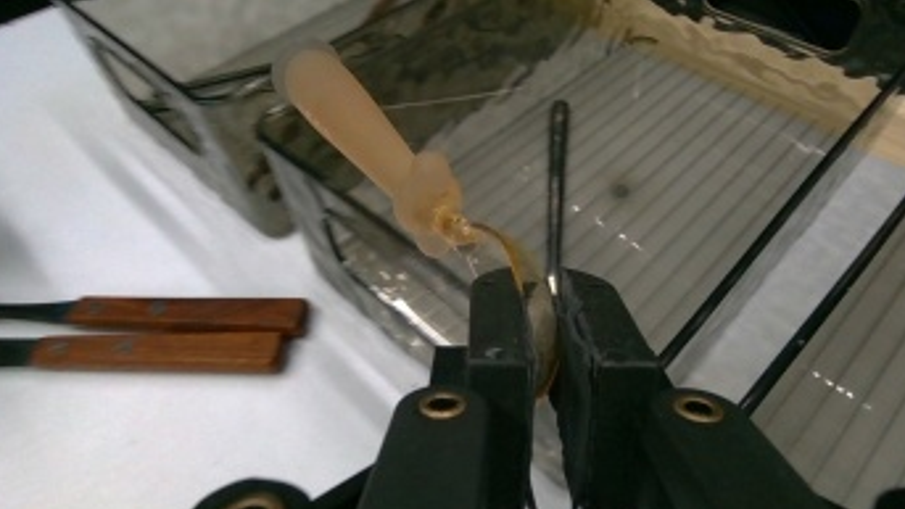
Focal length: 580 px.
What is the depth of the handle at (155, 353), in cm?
23.3
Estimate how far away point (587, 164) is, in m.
0.289
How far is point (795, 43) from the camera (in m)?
0.300
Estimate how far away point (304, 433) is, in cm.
20.6
